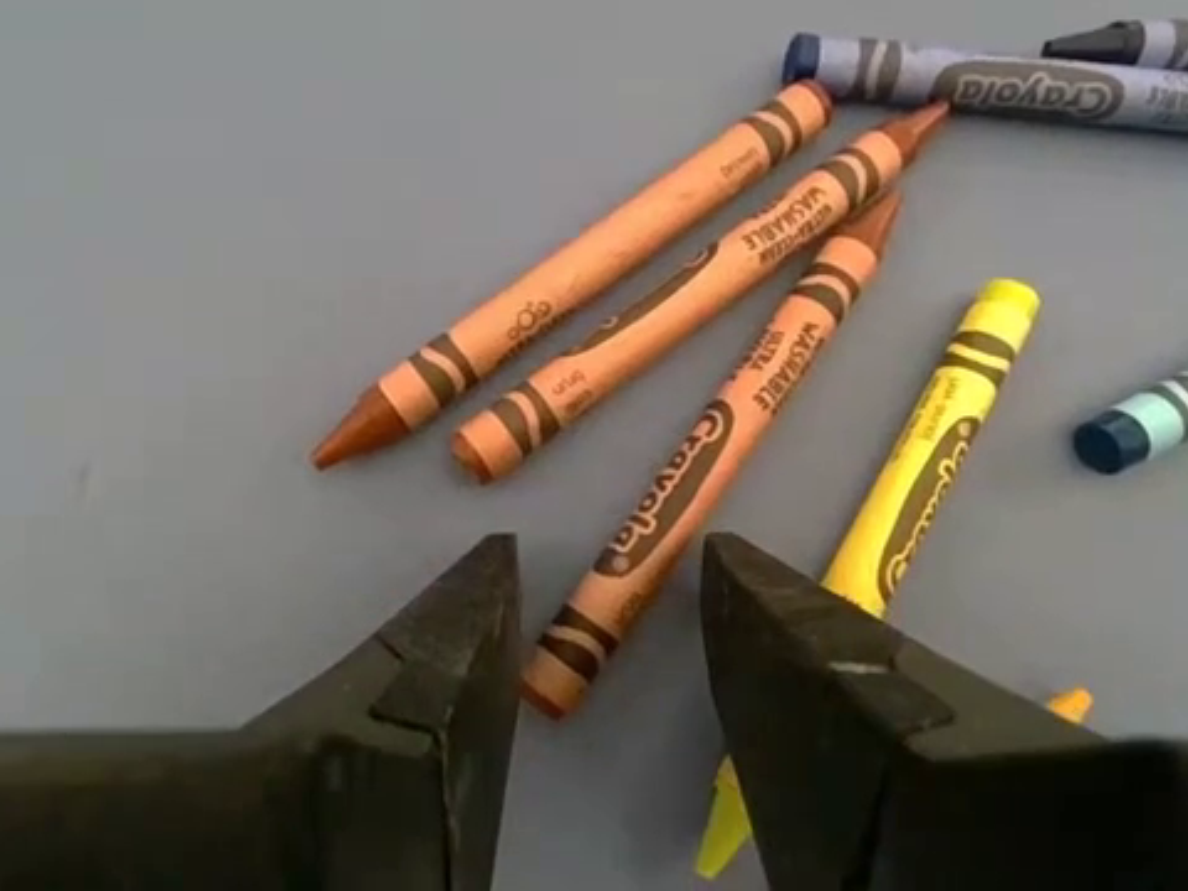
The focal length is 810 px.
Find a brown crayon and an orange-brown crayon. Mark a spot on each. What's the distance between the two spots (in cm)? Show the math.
Brown crayon: pixel (634, 560), depth ≈ 10.5 cm
Orange-brown crayon: pixel (615, 246), depth ≈ 11.3 cm
Offset in the image plane ≈ 4.3 cm
Depth offset = 11.3 - 10.5 = 0.8 cm
Total distance = sqrt(offset in the image plane^2 + depth offset^2) = sqrt(4.3^2 + 0.8^2) = 4.4 cm
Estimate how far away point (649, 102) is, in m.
0.12
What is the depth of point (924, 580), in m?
0.11
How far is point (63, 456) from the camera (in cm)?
11.1
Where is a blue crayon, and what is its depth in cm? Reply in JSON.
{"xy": [894, 73], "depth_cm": 12.2}
